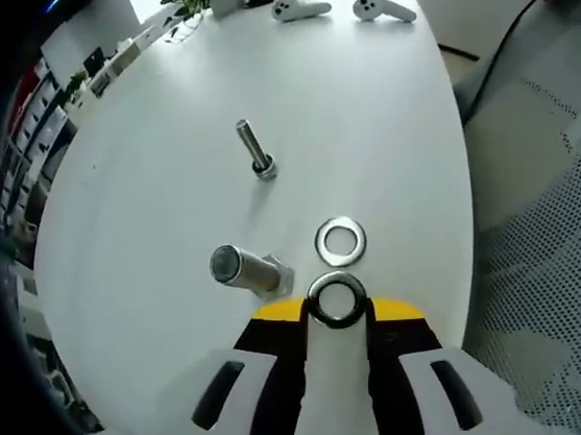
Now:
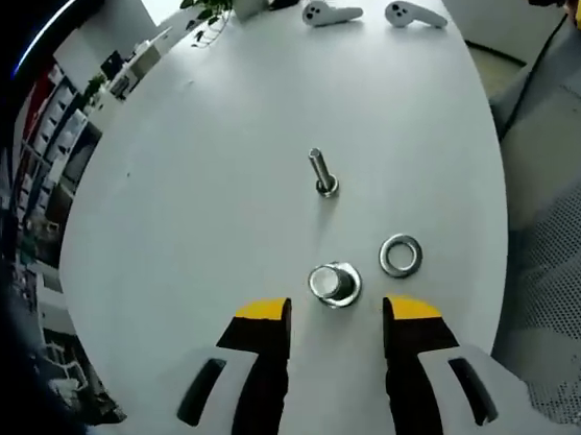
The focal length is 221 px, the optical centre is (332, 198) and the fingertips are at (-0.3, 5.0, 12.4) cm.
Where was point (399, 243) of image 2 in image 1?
[340, 227]
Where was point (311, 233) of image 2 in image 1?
[245, 216]
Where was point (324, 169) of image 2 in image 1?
[256, 145]
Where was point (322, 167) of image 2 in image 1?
[252, 141]
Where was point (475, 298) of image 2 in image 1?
[435, 293]
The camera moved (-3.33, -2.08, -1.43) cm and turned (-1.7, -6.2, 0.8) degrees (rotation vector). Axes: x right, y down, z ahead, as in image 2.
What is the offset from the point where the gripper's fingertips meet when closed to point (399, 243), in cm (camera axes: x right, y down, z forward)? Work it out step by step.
Same point in image 1: (340, 227)
Lens distortion: too large to triangulate
Depth ≈ 17.8 cm
Right of the camera ≈ 5.7 cm
Down from the camera ≈ 3.7 cm
From the fingertips = (right, down, depth) - fingertips = (5.7, 3.7, 17.8) - (-0.3, 5.0, 12.4) = (6.0, -1.3, 5.4) cm
Between the fingers? no
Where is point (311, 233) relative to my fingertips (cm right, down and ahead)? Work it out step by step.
Same point in image 1: (245, 216)
Lens distortion: too large to triangulate
Depth ≈ 19.6 cm
Right of the camera = (x - centre x) × depth / focal length = (311 - 332) × 19.6 / 221 = -1.9 cm
Down from the camera = (y - centre y) × depth / focal length = (233 - 198) × 19.6 / 221 = 3.1 cm
From the fingertips = (right, down, depth) - fingertips = (-1.9, 3.1, 19.6) - (-0.3, 5.0, 12.4) = (-1.6, -1.9, 7.2) cm
Between the fingers? no
